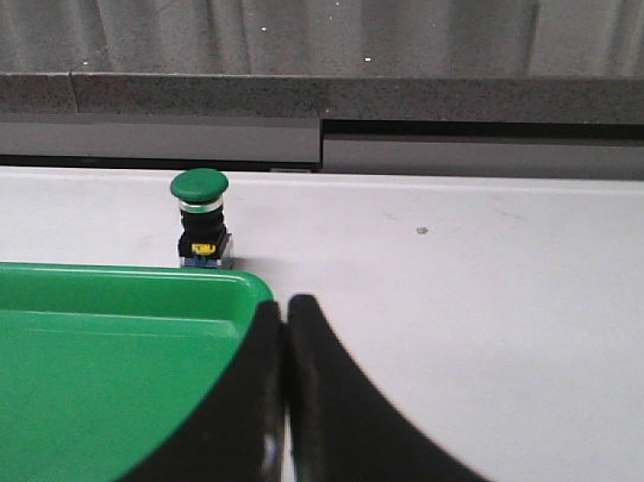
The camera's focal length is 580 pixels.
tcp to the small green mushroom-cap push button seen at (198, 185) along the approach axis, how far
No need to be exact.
26 cm

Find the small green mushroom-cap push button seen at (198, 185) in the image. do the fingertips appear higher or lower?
lower

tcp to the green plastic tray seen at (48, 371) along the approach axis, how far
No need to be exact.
18 cm

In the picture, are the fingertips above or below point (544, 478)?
above

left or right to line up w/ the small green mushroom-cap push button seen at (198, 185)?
left

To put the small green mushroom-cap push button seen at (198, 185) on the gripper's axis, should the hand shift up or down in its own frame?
down

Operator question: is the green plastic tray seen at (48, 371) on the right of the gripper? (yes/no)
no

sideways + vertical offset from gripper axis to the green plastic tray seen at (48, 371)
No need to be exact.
14 cm left and 15 cm down

